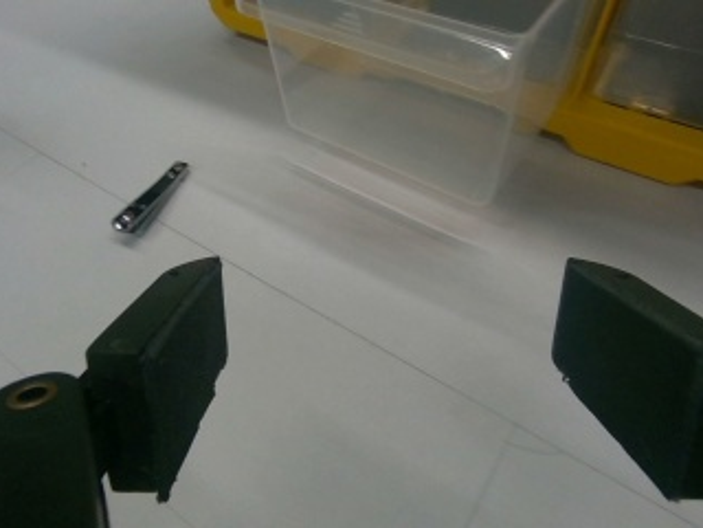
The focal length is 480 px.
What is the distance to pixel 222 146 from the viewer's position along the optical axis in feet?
0.928

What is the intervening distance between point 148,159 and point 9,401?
0.800 feet

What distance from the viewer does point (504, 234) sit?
230 mm

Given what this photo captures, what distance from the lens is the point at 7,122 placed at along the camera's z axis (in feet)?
1.017

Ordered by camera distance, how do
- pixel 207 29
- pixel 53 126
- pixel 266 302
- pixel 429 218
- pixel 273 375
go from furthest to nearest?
pixel 207 29
pixel 53 126
pixel 429 218
pixel 266 302
pixel 273 375

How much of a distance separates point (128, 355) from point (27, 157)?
11.39 inches

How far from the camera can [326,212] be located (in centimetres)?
24.6

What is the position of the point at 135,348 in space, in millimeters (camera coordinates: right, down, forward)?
(-30, 12, 66)

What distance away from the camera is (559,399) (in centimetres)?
18.3

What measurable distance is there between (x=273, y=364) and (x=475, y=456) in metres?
0.087

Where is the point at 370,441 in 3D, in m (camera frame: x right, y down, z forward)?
(0.007, 0.066, 0.178)

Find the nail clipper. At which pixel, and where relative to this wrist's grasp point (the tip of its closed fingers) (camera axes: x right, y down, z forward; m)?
(150,199), offset (-0.112, -0.040, 0.134)

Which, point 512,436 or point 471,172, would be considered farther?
point 471,172

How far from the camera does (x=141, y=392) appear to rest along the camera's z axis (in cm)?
6.6

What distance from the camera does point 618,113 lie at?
238mm

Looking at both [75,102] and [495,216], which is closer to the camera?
[495,216]

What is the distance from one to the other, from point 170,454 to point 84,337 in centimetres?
16.8

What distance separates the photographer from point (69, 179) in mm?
274
